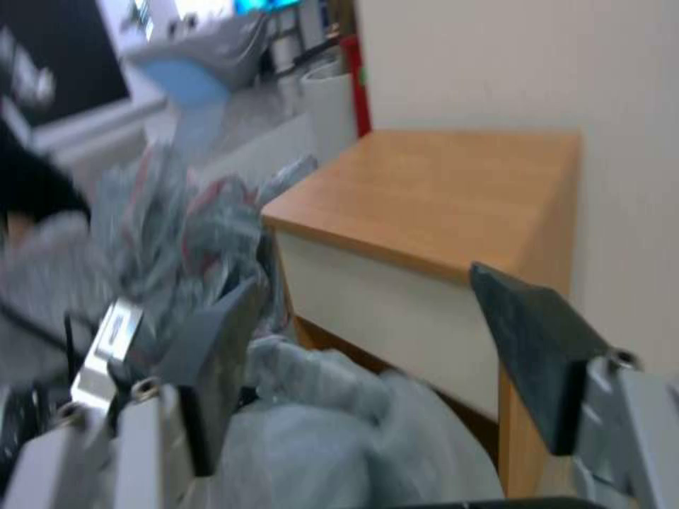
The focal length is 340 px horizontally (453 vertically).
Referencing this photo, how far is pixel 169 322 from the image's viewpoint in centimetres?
93.5

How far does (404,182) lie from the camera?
1.783ft

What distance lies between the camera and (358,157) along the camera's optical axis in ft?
2.22

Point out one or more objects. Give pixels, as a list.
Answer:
- bag [339,439]

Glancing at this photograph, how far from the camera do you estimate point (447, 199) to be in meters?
0.47

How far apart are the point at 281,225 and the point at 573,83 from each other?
503 mm

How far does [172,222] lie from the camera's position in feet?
3.71

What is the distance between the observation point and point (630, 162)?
1.802ft

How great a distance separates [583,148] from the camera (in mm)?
578

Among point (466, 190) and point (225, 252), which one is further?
point (225, 252)

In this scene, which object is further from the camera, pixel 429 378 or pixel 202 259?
pixel 202 259

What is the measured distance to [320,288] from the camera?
57.7 centimetres

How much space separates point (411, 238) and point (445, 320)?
0.09 meters

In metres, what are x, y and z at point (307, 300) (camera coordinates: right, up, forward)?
(-0.059, -0.059, 0.618)

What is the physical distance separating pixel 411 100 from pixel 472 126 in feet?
0.44

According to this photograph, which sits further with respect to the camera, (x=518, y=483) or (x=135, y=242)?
(x=135, y=242)

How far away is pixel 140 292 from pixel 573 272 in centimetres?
107.0

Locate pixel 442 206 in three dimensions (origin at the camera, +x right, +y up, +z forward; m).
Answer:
(0.136, 0.050, 0.461)
